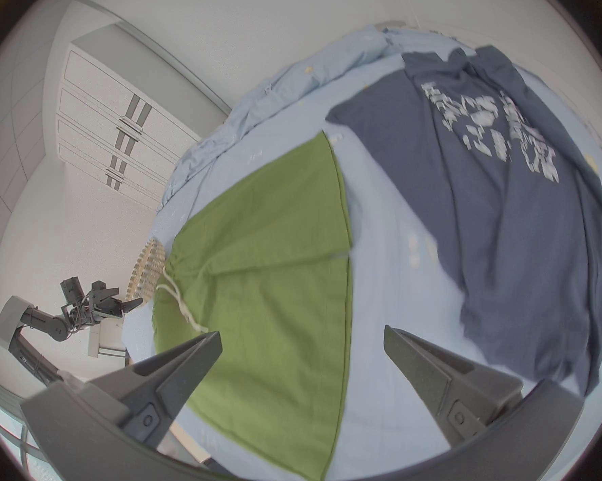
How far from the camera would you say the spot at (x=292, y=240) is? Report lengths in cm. ~21.3 cm
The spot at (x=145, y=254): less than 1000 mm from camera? yes
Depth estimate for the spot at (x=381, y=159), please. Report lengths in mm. ~213 mm
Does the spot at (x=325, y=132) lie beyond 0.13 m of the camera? yes
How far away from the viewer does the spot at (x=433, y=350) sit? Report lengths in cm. ~5.6 cm
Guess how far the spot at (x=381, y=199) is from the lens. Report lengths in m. ~0.193 m
